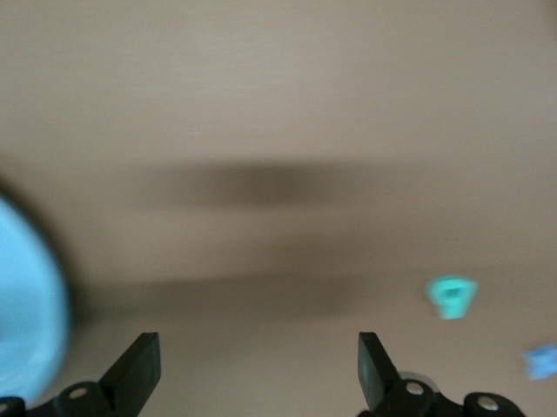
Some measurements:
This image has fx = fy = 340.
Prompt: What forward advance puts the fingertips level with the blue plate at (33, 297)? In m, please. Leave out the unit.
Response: 0.059

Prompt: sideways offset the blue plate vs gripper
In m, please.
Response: left: 0.155

